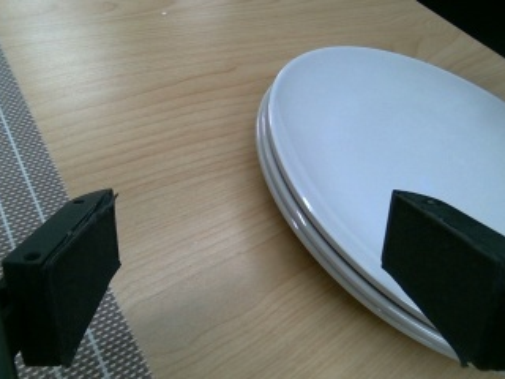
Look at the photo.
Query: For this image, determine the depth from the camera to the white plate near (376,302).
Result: about 13 cm
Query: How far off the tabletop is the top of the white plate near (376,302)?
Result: about 2 cm
